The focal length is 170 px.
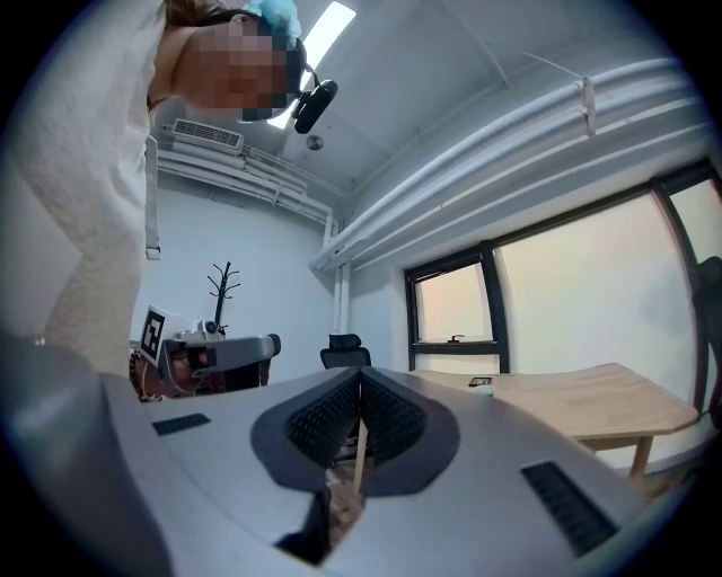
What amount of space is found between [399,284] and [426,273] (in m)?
0.325

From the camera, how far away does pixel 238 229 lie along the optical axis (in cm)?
195.6

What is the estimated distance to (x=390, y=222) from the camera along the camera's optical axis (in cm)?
145.6

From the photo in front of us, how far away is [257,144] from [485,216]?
285.7cm

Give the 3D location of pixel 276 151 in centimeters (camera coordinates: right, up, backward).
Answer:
(-116.5, 188.9, -189.5)

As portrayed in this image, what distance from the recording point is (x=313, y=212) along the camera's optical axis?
7.676 ft

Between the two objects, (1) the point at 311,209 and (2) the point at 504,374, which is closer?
(2) the point at 504,374

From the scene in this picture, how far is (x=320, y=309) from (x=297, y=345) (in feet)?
1.997

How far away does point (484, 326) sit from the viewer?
1.262 m

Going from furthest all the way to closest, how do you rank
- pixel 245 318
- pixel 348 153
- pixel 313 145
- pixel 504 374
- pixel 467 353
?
1. pixel 348 153
2. pixel 245 318
3. pixel 313 145
4. pixel 467 353
5. pixel 504 374

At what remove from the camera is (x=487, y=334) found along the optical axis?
1.224 meters

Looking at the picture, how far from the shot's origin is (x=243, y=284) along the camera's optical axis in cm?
186.8

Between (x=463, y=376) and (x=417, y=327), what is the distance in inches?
33.49

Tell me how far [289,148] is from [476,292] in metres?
2.730

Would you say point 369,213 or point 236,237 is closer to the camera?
point 369,213

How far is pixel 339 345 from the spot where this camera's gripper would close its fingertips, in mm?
1546

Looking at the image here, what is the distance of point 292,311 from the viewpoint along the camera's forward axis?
7.142 ft

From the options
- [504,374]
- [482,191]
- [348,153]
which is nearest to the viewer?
[504,374]

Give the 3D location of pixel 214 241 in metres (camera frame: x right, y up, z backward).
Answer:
(-1.836, 0.550, -1.741)

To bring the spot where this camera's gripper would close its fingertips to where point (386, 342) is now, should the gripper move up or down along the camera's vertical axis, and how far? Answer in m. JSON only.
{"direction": "down", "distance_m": 0.544}

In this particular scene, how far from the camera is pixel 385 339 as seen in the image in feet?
5.679

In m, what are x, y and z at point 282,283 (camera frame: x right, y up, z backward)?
(-1.040, 0.020, -2.184)

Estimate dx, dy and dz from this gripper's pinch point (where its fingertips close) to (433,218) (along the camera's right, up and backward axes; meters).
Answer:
(0.676, 0.656, -1.294)

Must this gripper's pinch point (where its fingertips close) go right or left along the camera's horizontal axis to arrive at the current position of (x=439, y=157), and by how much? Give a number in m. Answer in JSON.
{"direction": "right", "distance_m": 0.504}

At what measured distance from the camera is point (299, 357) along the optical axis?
2.070m

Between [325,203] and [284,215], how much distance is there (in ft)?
2.277

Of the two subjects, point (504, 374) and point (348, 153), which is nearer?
point (504, 374)
